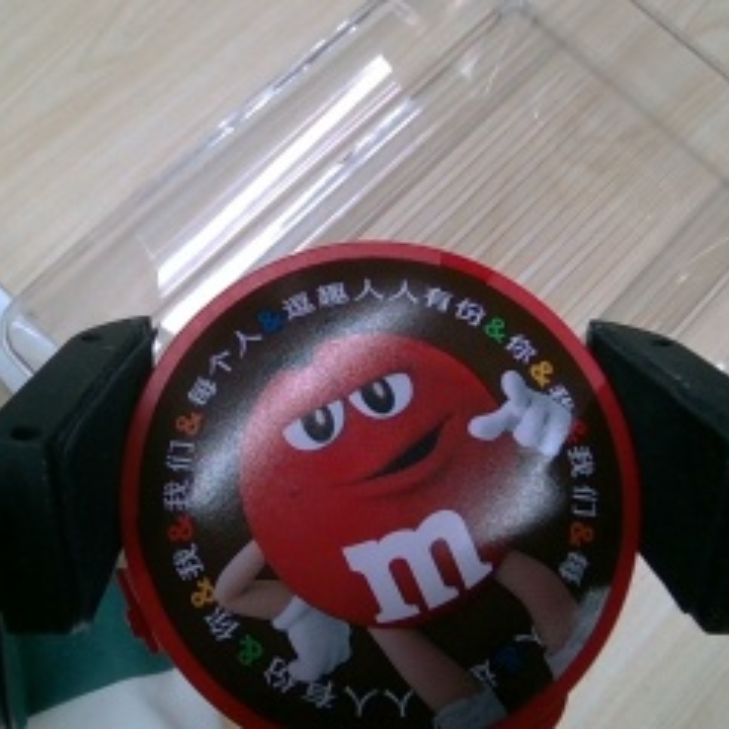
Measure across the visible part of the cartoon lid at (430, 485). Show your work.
Real span ~ 5.7 cm
Endpoints: (126, 481), (636, 489)
Span in pixels = sqrt((636 - 126)**2 + (489 - 481)**2) = 510 px
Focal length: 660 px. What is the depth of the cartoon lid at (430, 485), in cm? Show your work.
Distance = focal length * real span / span in pixels = 660 * 5.7 / 510 = 7.4 cm
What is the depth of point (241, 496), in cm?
7.2
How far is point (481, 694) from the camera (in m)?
0.07
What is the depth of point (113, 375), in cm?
8.3
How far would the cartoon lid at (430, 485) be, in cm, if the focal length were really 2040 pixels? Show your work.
Distance = focal length * real span / span in pixels = 2040 * 5.7 / 510 = 22.8 cm
